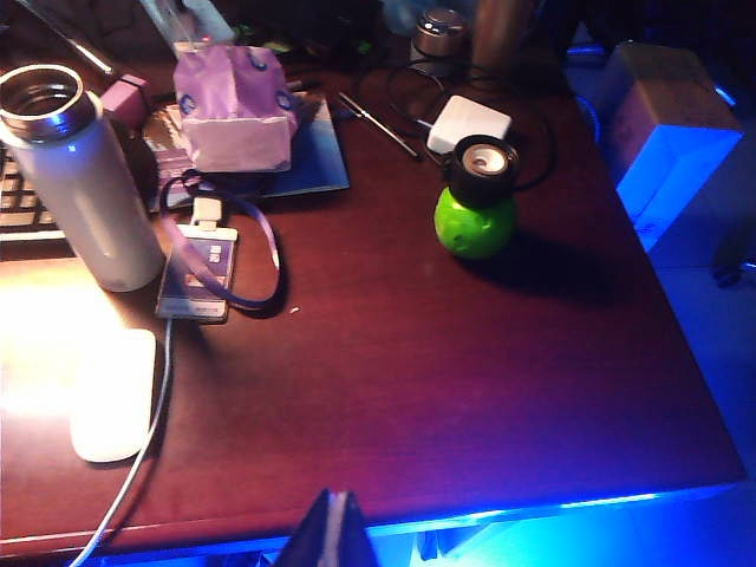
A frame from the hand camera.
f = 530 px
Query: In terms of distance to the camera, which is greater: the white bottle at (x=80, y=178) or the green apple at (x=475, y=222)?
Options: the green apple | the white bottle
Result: the green apple
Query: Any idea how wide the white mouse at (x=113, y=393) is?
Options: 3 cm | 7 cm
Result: 7 cm
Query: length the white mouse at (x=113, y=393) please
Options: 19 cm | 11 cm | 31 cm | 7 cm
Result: 11 cm
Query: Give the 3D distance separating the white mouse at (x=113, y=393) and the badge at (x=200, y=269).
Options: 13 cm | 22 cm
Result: 13 cm
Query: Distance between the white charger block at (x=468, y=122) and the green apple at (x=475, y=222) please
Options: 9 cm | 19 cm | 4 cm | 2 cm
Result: 19 cm
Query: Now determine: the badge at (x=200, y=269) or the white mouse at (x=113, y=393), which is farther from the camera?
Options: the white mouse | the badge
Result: the badge
